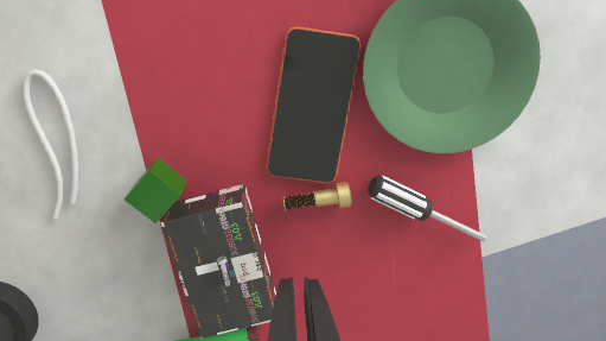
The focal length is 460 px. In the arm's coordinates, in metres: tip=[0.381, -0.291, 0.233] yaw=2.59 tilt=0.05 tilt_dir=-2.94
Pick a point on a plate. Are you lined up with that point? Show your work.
Plate: at (451, 64)
Spot straight below the gripper: (274, 106)
Offset right in the picture ≈ 0.168 m
Offset up in the picture ≈ 0.045 m
Picture right, in the arm's axes = (cos(yaw), sin(yaw)) = (cos(2.59), sin(2.59)) = (-0.852, 0.524)
Picture up, in the arm's axes = (-sin(yaw), cos(yaw)) = (-0.524, -0.852)
Move = offset right × picture right + offset up × picture up = 0.168 × (-0.852, 0.524) + 0.045 × (-0.524, -0.852) = (-0.167, 0.050) m
New position = tip + move = (0.381, -0.291) + (-0.167, 0.050) = (0.214, -0.241) m
Distance to move = √((-0.167)² + 0.050²) = 0.174 m
Lined up (within 0.02 m)? 0.174 ≥ 0.02, so no
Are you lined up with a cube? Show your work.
Cube: at (155, 190)
Spot straight below the gripper: (274, 106)
Offset right in the picture ≈ -0.110 m
Offset up in the picture ≈ -0.073 m
Picture right, in the arm's axes = (cos(yaw), sin(yaw)) = (cos(2.59), sin(2.59)) = (-0.852, 0.524)
Picture up, in the arm's axes = (-sin(yaw), cos(yaw)) = (-0.524, -0.852)
Move = offset right × picture right + offset up × picture up = -0.110 × (-0.852, 0.524) + (-0.073) × (-0.524, -0.852) = (0.132, 0.005) m
New position = tip + move = (0.381, -0.291) + (0.132, 0.005) = (0.513, -0.286) m
Distance to move = √(0.132² + 0.005²) = 0.132 m
Lined up (within 0.02 m)? 0.132 ≥ 0.02, so no
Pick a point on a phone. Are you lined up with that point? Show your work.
Phone: at (312, 103)
Spot straight below the gripper: (274, 106)
Offset right in the picture ≈ 0.036 m
Offset up in the picture ≈ 0.005 m
Picture right, in the arm's axes = (cos(yaw), sin(yaw)) = (cos(2.59), sin(2.59)) = (-0.852, 0.524)
Picture up, in the arm's axes = (-sin(yaw), cos(yaw)) = (-0.524, -0.852)
Move = offset right × picture right + offset up × picture up = 0.036 × (-0.852, 0.524) + 0.005 × (-0.524, -0.852) = (-0.033, 0.015) m
New position = tip + move = (0.381, -0.291) + (-0.033, 0.015) = (0.348, -0.276) m
Distance to move = √((-0.033)² + 0.015²) = 0.036 m
Lined up (within 0.02 m)? 0.036 ≥ 0.02, so no
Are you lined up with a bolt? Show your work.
Bolt: at (321, 197)
Spot straight below the gripper: (274, 106)
Offset right in the picture ≈ 0.048 m
Offset up in the picture ≈ -0.087 m
Picture right, in the arm's axes = (cos(yaw), sin(yaw)) = (cos(2.59), sin(2.59)) = (-0.852, 0.524)
Picture up, in the arm's axes = (-sin(yaw), cos(yaw)) = (-0.524, -0.852)
Move = offset right × picture right + offset up × picture up = 0.048 × (-0.852, 0.524) + (-0.087) × (-0.524, -0.852) = (0.005, 0.099) m
New position = tip + move = (0.381, -0.291) + (0.005, 0.099) = (0.386, -0.192) m
Distance to move = √(0.005² + 0.099²) = 0.099 m
Lined up (within 0.02 m)? 0.099 ≥ 0.02, so no
